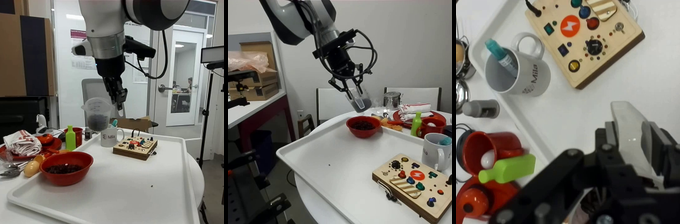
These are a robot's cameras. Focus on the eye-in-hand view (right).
The distance from the camera to the red cup at (509, 143) is 484 mm.
Of point (647, 150) and point (578, 116), the one with the larger depth is point (578, 116).
Measured in 3D, the distance from the red cup at (509, 143) to point (578, 116) is 157 mm.
Along the camera's viewing axis, point (523, 15) is 515 mm out.
Measured from the camera, point (519, 184) sits behind point (614, 124) by 360 mm.
